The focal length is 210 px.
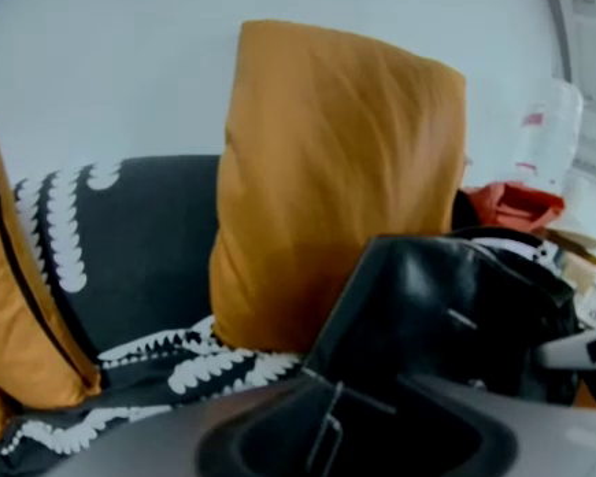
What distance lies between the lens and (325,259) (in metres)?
0.23

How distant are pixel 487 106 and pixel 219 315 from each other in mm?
1071

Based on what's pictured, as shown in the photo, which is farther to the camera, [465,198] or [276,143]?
[465,198]

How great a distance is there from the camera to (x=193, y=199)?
30.4cm

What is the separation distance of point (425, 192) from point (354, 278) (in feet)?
0.56

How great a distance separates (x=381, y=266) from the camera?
0.15 metres

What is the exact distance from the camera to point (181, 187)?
0.30 m

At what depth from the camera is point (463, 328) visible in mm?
134

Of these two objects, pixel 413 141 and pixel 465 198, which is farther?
pixel 465 198

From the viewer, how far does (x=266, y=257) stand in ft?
0.76

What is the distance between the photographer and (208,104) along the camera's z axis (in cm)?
30.9

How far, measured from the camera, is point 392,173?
228 mm

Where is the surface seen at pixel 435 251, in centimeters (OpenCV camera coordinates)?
(11.8, 0.8, 15.4)

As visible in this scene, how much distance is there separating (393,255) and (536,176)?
2.931 ft

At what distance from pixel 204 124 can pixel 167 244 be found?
18.9 centimetres

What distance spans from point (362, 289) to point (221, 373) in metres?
0.22

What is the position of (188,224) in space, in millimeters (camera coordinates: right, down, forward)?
(-157, -23, 298)

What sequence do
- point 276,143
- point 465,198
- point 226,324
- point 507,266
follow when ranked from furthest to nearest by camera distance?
point 465,198 > point 226,324 > point 276,143 > point 507,266

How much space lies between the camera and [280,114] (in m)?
0.23

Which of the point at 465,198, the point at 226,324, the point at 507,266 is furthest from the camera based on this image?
the point at 465,198

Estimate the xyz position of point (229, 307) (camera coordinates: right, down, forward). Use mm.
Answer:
(-90, 85, 257)

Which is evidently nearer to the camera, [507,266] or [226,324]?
[507,266]

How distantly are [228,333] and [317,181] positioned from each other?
0.23m
